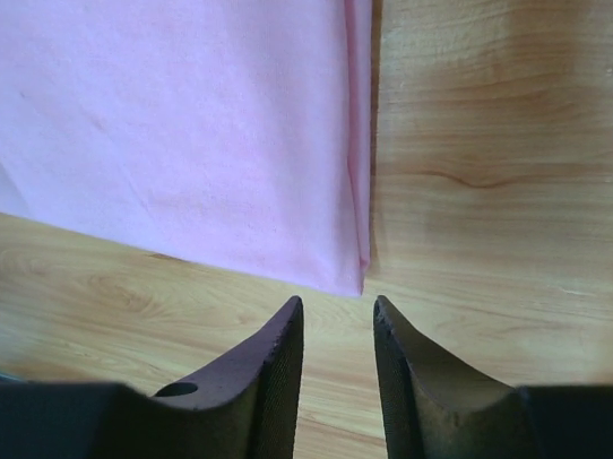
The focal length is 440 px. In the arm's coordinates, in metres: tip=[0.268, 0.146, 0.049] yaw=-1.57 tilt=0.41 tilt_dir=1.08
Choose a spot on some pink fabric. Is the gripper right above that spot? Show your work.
Pink fabric: at (182, 118)
Spot straight below the gripper: (369, 249)
Gap right in the image ≈ -0.072 m
Gap up in the image ≈ 0.046 m
Image right, in the arm's axes = (cos(yaw), sin(yaw)) = (cos(-1.57), sin(-1.57)) = (0.001, -1.000)
Image up, in the arm's axes = (-sin(yaw), cos(yaw)) = (1.000, 0.001)
Move = gap right · image right + gap up · image up = -0.072 · (0.001, -1.000) + 0.046 · (1.000, 0.001) = (0.046, 0.072) m
Goal = tip + move = (0.268, 0.146) + (0.046, 0.072) = (0.314, 0.218) m
Distance to move = √(0.046² + 0.072²) = 0.085 m
Lined up (within 0.02 m)? 0.085 ≥ 0.02, so no
